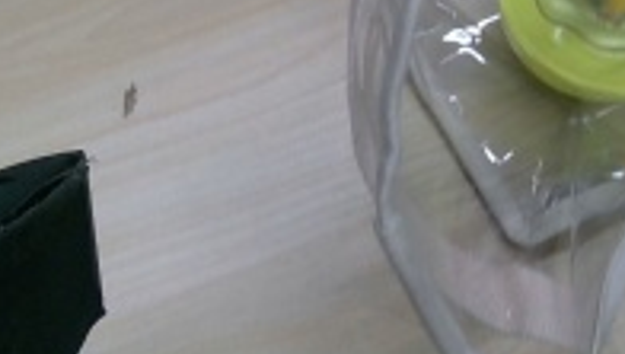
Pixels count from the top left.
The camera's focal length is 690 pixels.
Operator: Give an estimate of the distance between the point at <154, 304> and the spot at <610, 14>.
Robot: 21.0 cm
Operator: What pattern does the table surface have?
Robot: It has a pale wood-grain pattern with faint streaks.
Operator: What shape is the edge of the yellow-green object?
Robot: Its visible edge is curved, as if it were round.
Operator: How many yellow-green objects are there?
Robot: One
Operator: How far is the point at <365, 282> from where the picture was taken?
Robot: 27.9 cm
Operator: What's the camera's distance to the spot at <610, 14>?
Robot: 24.9 cm
